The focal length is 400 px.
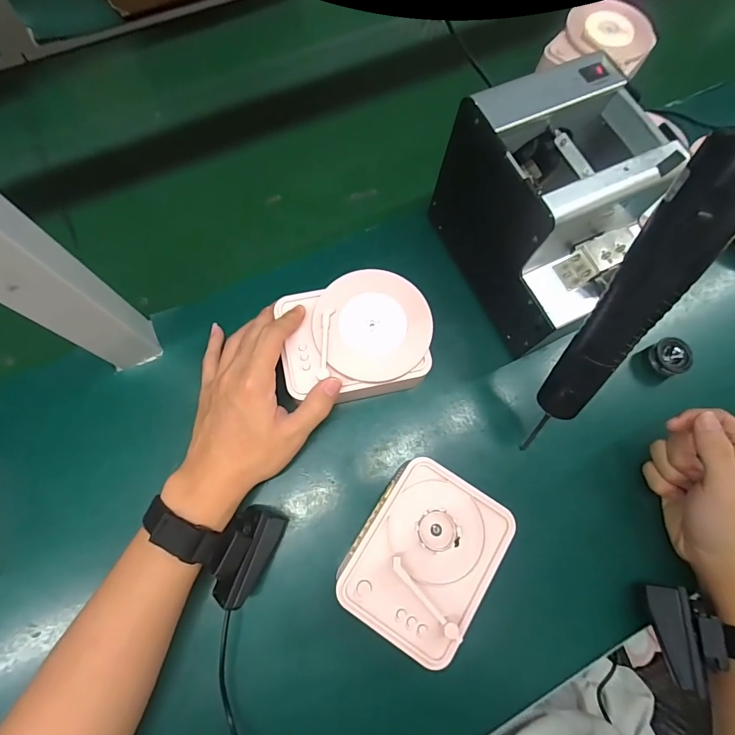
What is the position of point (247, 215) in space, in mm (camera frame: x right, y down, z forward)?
(-135, -170, 451)

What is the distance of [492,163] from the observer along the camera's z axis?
0.306m

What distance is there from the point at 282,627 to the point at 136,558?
0.429 feet

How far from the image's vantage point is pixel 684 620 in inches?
11.87

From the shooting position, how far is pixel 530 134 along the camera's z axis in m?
0.319

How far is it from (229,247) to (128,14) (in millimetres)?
346

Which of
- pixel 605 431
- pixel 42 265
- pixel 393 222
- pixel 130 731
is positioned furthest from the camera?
pixel 393 222

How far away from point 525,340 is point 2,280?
0.380 m

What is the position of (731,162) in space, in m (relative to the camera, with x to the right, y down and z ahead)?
(0.174, -0.098, 0.192)

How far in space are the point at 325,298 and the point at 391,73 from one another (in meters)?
0.375

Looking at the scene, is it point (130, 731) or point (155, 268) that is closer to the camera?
point (130, 731)

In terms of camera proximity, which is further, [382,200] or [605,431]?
[382,200]

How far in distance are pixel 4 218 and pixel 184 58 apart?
1.479 ft

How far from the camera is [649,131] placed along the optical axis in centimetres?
30.5

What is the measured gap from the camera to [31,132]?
45.5 centimetres

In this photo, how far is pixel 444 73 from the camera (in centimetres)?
50.7

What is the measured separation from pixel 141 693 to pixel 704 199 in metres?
0.466

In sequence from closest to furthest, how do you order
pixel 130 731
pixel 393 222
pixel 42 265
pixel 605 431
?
pixel 42 265 < pixel 130 731 < pixel 605 431 < pixel 393 222

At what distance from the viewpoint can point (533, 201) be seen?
284 millimetres

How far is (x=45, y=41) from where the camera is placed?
49.0 cm

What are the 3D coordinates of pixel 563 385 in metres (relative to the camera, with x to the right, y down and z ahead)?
(0.147, 0.013, 0.303)

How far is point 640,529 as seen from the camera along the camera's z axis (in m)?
0.358

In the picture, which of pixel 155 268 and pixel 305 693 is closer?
pixel 305 693
